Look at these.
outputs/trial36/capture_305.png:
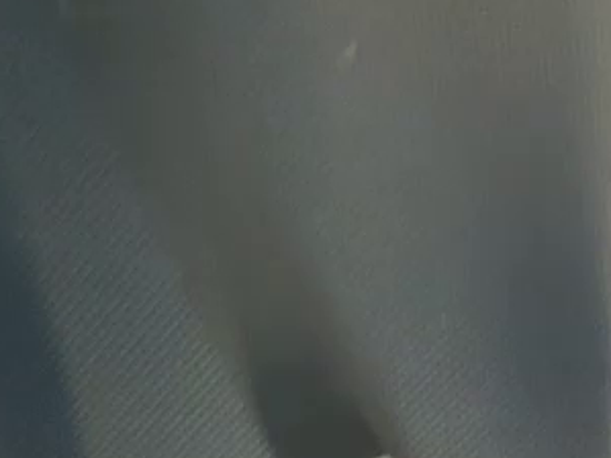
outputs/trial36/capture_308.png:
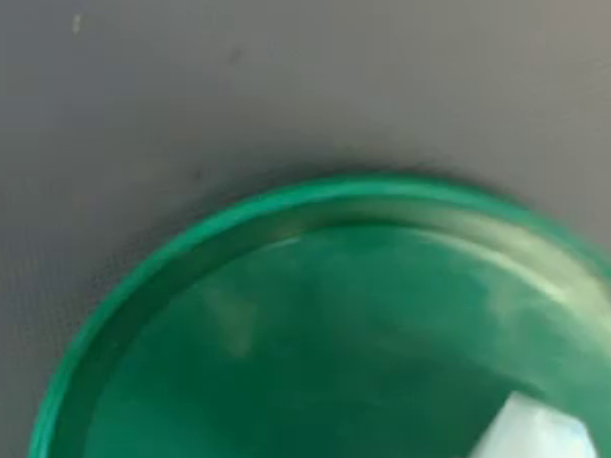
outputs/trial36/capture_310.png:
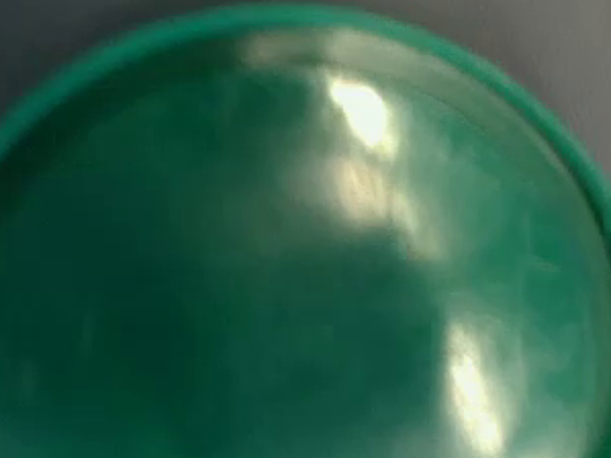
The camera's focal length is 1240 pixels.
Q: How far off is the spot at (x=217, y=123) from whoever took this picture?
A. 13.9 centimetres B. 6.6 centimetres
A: A. 13.9 centimetres
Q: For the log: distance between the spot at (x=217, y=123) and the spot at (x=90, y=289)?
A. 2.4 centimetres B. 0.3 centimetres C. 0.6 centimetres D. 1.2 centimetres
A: A. 2.4 centimetres
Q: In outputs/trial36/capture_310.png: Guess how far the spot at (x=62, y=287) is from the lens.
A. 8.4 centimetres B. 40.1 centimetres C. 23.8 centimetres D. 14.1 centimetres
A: D. 14.1 centimetres
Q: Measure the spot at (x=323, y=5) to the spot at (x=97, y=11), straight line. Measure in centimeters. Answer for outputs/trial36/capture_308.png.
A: 2.4 centimetres
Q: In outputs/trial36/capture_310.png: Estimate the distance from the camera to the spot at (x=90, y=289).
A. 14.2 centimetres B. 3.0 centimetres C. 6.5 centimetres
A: A. 14.2 centimetres
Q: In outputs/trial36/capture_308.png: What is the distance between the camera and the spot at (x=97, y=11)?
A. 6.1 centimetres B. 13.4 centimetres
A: B. 13.4 centimetres
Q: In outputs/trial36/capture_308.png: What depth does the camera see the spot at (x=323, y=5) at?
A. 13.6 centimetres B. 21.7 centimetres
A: A. 13.6 centimetres
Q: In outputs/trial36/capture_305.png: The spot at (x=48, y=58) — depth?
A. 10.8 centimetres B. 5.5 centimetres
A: A. 10.8 centimetres
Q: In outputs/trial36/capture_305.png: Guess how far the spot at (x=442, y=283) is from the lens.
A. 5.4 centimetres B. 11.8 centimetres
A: B. 11.8 centimetres
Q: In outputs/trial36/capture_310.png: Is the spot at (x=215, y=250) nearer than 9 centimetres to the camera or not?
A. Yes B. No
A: B. No
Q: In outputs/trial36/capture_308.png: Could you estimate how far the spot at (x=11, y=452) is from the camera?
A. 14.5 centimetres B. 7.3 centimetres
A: A. 14.5 centimetres
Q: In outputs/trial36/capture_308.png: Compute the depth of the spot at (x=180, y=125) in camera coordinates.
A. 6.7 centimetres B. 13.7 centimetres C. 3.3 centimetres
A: B. 13.7 centimetres
